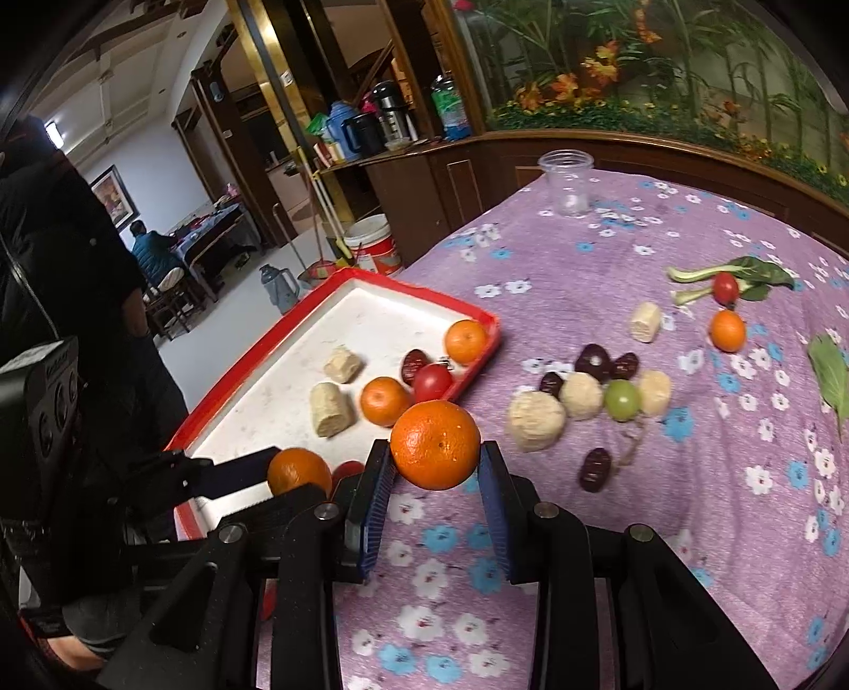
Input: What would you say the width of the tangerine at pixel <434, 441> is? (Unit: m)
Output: Probably around 0.032 metres.
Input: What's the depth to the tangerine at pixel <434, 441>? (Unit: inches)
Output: About 4.3 inches.
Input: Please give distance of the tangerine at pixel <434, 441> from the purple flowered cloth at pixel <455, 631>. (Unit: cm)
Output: They're about 12.5 centimetres apart.
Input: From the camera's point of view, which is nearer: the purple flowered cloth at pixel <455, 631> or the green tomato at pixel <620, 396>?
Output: The purple flowered cloth, by the look of it.
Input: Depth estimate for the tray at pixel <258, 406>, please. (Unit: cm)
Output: It's about 28.8 centimetres away.
